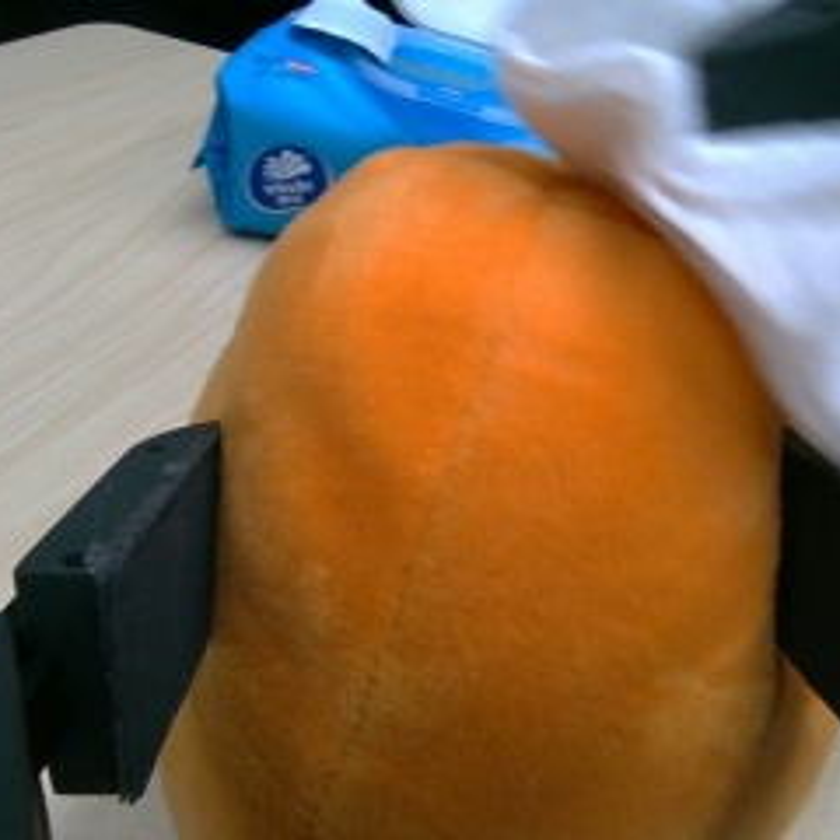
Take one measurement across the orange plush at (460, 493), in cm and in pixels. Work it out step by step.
True span ≈ 6.2 cm
Endpoints: (225, 493), (775, 493)
Apparent span = 775 - 225 = 550 px
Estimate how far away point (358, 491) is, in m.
0.080
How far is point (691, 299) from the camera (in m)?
0.080
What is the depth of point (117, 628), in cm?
6.7
